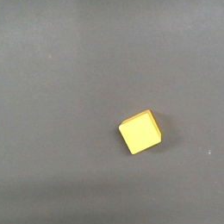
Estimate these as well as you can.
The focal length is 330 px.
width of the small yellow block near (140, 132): 57 millimetres
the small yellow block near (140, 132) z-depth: 515 millimetres
